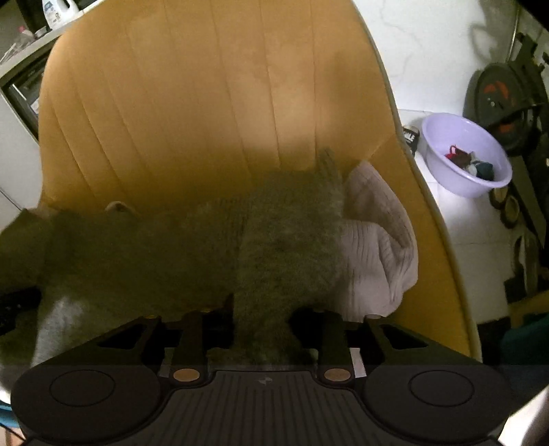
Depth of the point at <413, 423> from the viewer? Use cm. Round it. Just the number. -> 4
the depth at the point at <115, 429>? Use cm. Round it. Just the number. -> 3
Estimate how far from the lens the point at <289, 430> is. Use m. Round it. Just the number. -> 0.04
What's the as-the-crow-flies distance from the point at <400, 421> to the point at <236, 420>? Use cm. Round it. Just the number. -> 3
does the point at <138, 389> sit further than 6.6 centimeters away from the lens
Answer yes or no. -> no
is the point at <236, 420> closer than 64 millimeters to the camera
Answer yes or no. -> yes
